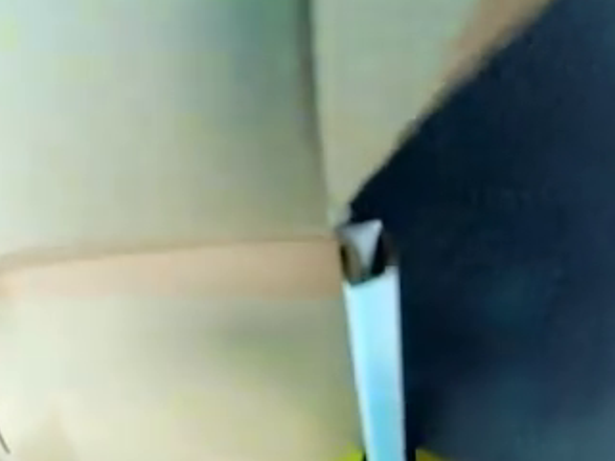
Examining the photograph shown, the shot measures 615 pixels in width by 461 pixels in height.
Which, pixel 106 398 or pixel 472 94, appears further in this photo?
pixel 106 398

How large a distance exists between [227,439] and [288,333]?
44 millimetres

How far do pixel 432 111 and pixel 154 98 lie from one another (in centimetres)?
6.3

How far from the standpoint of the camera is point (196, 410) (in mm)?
109

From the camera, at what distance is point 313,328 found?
9.4 centimetres

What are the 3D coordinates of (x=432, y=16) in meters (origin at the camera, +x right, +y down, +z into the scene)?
(0.023, -0.044, 0.070)

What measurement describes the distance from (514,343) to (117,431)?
0.13m

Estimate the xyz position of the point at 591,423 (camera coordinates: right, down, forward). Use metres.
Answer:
(0.077, 0.051, 0.080)

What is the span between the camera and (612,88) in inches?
2.56

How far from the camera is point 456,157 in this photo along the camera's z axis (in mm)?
76

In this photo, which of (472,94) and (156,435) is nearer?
(472,94)

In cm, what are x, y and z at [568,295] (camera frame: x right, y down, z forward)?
(5.8, 1.3, 7.6)

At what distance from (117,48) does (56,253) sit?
0.06 metres

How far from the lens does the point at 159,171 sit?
3.61 inches

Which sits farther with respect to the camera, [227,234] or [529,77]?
[227,234]

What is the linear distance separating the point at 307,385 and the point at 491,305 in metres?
0.05

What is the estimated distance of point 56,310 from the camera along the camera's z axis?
0.11 meters

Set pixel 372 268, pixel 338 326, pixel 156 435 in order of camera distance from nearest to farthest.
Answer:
1. pixel 372 268
2. pixel 338 326
3. pixel 156 435

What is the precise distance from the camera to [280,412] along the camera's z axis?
10.2 centimetres

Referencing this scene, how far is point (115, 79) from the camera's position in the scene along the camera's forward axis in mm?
89

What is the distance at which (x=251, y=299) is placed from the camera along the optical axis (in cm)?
9.6

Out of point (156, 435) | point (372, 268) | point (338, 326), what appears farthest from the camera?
point (156, 435)

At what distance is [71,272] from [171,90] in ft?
0.21
